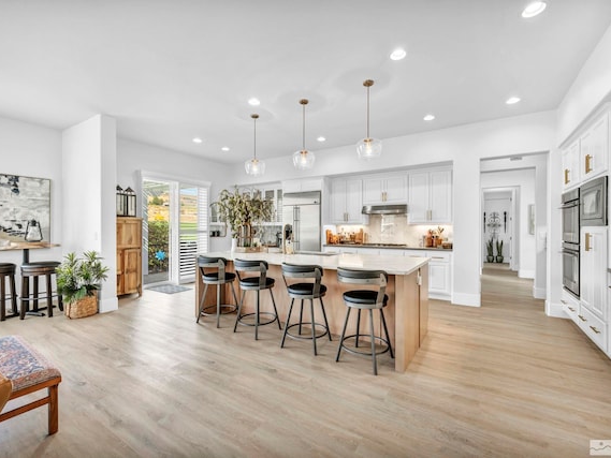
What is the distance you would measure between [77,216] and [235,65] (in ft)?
12.3

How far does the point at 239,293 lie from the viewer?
14.1ft

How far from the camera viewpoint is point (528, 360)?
109 inches

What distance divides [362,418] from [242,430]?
30.8 inches

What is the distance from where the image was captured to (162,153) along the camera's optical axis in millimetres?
6282

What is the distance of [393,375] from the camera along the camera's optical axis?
251cm

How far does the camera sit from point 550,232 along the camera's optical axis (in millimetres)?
4211

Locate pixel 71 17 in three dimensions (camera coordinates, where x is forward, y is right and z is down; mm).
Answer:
(2404, -1865, -1689)

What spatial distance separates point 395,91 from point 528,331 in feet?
11.0

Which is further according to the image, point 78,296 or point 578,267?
point 78,296

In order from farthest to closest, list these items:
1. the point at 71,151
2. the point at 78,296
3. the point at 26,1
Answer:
the point at 71,151
the point at 78,296
the point at 26,1

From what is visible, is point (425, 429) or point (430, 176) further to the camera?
point (430, 176)

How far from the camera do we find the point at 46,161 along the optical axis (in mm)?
5021

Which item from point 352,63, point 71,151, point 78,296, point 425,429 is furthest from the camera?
point 71,151

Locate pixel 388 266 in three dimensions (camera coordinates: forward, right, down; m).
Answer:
(2.83, 0.80, 0.36)

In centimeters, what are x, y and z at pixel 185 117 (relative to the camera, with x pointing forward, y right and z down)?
(455, -183, -170)

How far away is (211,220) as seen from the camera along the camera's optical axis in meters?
7.34

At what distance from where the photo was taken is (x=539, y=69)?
311cm

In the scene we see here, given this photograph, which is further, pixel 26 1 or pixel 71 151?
pixel 71 151

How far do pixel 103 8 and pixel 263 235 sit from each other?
19.0ft

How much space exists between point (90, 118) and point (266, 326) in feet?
13.5

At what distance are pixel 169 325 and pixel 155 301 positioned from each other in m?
1.42

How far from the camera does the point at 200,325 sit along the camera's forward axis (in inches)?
150
